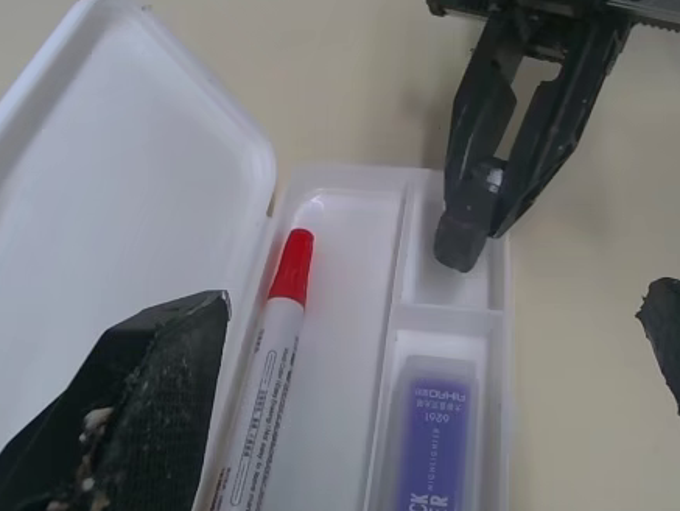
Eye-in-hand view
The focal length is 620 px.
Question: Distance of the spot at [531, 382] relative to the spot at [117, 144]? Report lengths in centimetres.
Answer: 15.3cm

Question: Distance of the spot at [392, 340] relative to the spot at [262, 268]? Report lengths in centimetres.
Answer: 5.8cm

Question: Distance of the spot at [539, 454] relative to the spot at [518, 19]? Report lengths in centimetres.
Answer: 14.4cm

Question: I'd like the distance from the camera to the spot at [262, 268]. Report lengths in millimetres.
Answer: 239mm

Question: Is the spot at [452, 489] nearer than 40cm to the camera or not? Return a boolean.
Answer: True

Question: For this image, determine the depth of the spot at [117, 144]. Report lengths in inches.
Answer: 7.4in

